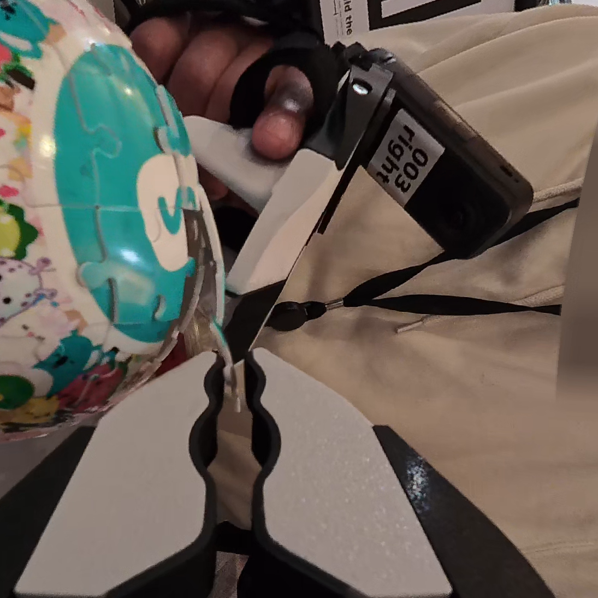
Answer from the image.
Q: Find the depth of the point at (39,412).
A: I'd estimate 100 mm.
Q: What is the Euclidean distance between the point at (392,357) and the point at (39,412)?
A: Straight line: 335 mm.
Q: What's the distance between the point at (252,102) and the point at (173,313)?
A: Estimated: 101 mm.
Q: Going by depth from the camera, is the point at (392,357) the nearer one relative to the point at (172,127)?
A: no
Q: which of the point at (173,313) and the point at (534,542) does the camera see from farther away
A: The point at (534,542), it's more distant.
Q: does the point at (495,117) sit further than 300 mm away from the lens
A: yes
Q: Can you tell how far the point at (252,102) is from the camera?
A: I'd estimate 182 mm.
